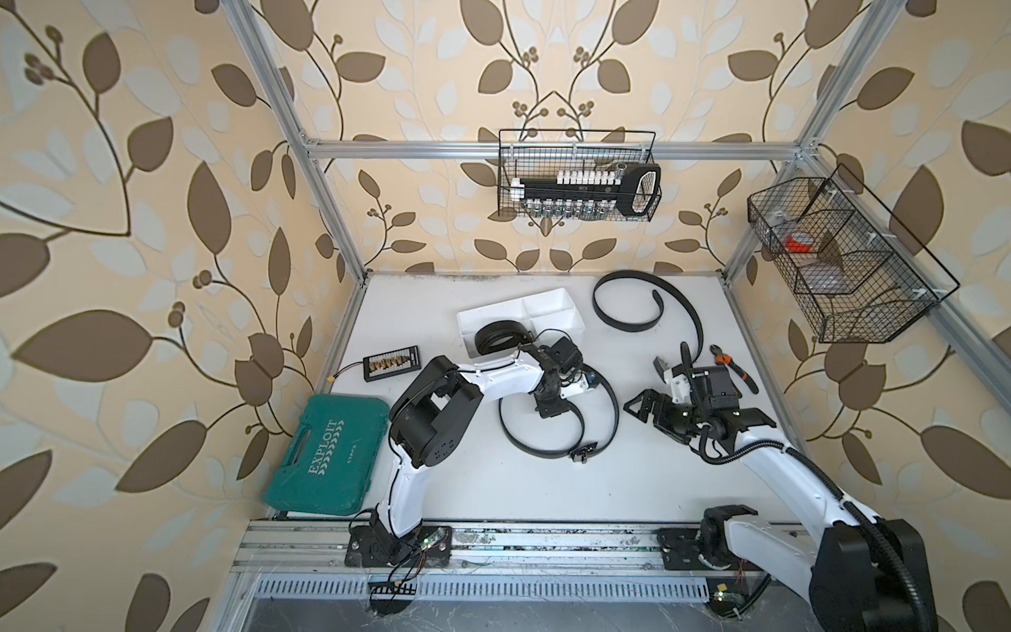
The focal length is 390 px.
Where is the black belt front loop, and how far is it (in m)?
(495, 337), 0.955 m
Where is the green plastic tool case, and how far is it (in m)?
(333, 475), 0.806 m
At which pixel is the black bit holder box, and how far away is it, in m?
(380, 367), 0.997 m
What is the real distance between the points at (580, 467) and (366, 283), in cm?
84.6
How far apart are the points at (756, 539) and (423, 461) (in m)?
0.51
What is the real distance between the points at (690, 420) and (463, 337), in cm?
55.0
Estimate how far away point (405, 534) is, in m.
0.64
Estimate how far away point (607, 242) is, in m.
1.18
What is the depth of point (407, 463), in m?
0.55
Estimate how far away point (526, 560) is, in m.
0.74
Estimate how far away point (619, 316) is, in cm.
112.4
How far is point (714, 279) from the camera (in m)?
1.22
